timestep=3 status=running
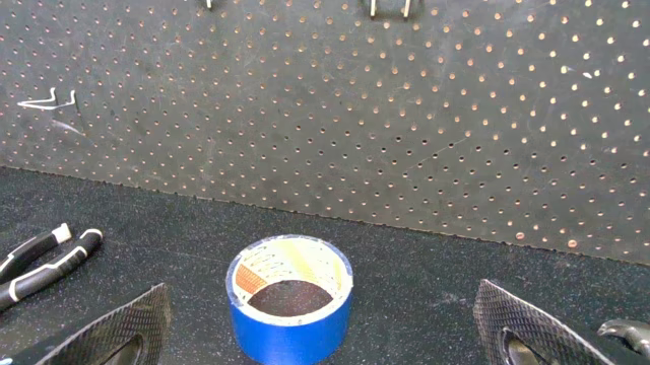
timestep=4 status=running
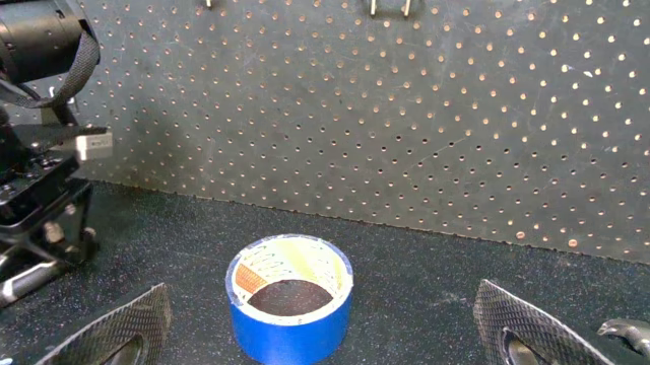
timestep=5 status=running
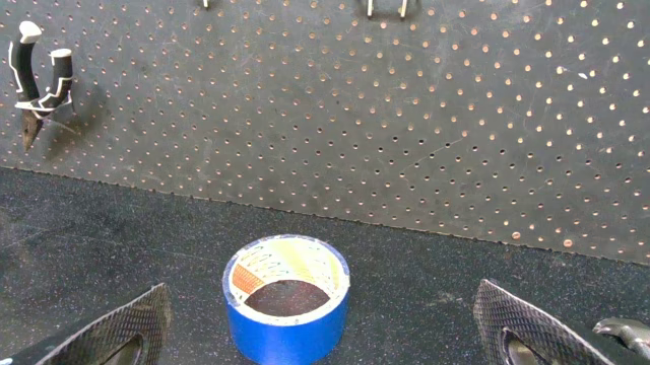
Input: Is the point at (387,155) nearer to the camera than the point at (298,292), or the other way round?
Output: point at (298,292)
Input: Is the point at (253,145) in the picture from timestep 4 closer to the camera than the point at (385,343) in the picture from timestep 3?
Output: no
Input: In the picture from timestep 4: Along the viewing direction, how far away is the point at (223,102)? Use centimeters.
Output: 35.1
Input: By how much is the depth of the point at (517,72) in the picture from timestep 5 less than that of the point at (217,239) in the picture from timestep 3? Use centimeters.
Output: 6.1
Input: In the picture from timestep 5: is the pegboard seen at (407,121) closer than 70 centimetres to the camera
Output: yes
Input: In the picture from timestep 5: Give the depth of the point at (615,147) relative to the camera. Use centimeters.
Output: 29.4
